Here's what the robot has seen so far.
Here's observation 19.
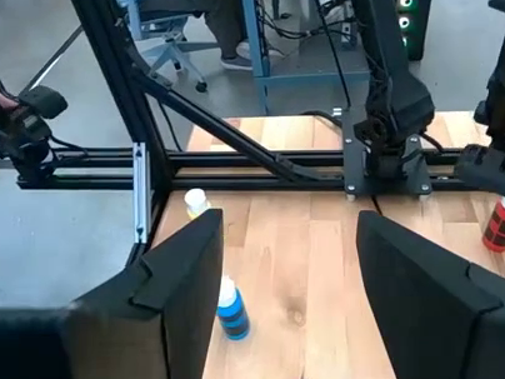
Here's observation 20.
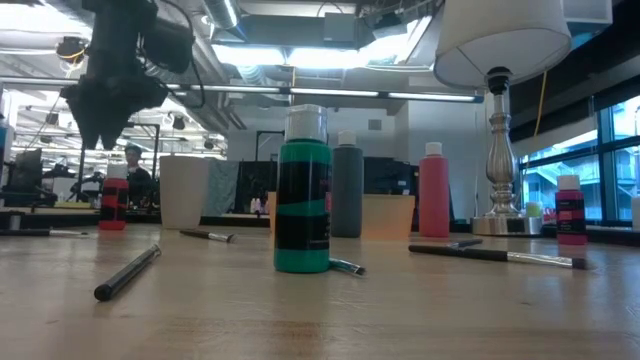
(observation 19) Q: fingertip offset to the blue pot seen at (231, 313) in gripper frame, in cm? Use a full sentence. I can touch the blue pot seen at (231, 313) with my fingertips by moving 3.8 centimetres to the left, 26.1 centimetres down and 26.3 centimetres forward.
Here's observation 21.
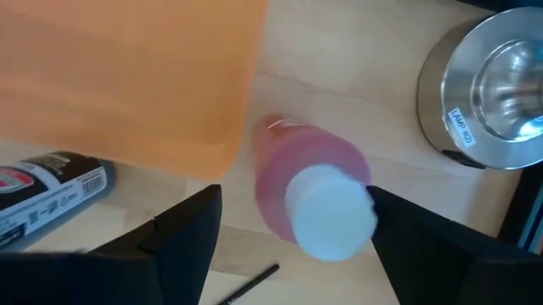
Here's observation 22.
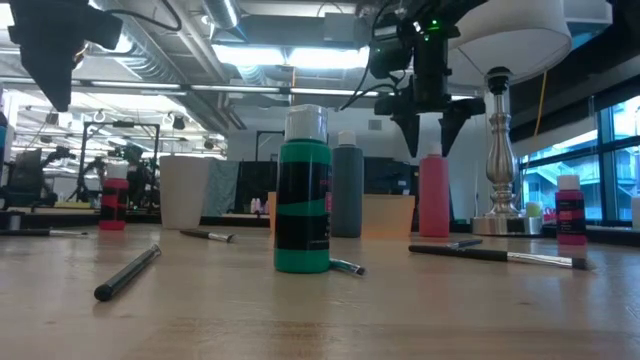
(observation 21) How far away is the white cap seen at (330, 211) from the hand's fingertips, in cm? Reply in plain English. Distance from the fingertips to the white cap seen at (330, 211): 2.5 centimetres.
